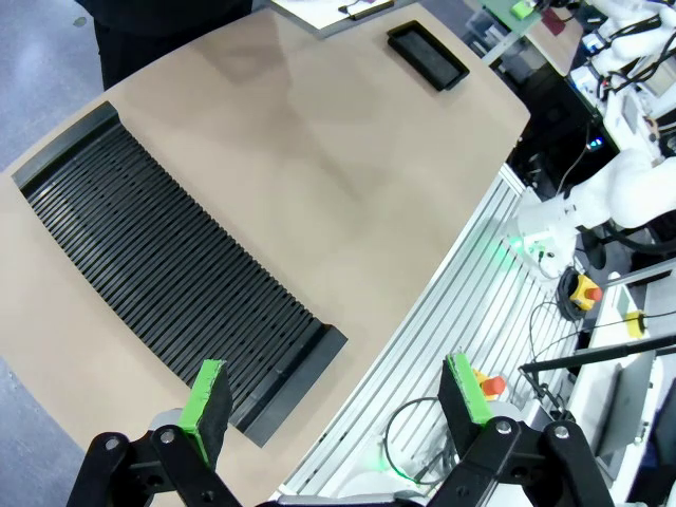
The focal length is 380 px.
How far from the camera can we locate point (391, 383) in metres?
0.715

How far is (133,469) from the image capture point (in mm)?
83

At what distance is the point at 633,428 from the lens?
718 millimetres

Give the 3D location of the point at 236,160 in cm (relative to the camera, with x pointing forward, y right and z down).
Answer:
(55.1, -15.3, -15.0)

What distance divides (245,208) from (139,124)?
0.217 metres

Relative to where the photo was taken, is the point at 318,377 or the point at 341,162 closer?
the point at 318,377

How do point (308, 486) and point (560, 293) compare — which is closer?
point (308, 486)

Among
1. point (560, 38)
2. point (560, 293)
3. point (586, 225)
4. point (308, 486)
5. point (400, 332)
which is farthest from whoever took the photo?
point (560, 38)

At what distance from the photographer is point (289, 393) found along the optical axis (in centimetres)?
44.2

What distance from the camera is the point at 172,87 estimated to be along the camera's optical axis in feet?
1.777

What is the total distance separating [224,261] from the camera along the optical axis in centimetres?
48.4

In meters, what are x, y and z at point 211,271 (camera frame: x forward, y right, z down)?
(0.473, -0.161, 0.016)

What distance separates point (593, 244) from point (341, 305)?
9.635 ft

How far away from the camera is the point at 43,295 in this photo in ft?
1.267

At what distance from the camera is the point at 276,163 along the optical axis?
577mm

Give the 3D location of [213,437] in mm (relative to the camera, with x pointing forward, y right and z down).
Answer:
(108, -39, 57)

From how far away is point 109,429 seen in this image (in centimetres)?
37.9

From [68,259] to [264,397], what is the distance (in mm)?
311

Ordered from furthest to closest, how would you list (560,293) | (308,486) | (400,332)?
(560,293) → (400,332) → (308,486)

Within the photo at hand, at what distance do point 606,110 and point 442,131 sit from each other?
1.556m

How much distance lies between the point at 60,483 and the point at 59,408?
1104mm

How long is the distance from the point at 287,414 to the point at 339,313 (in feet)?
0.560

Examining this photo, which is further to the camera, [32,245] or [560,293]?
[560,293]
